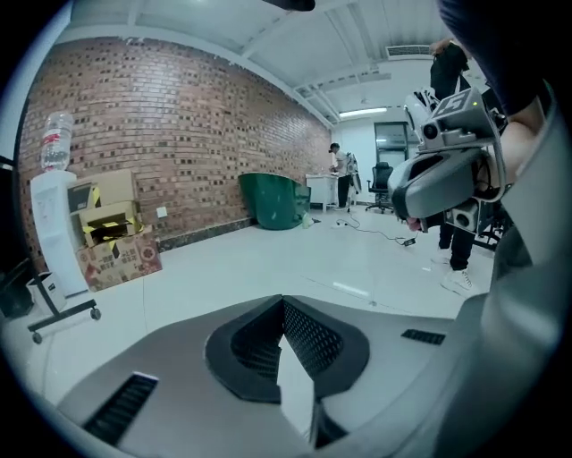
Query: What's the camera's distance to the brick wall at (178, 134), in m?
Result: around 1.00 meters
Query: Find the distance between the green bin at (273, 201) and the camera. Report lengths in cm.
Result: around 147 centimeters
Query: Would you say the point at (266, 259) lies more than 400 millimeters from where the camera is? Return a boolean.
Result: true
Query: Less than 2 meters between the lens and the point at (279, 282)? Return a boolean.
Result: true
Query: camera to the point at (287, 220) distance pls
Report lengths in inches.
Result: around 65 inches
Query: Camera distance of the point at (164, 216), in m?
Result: around 1.05 meters
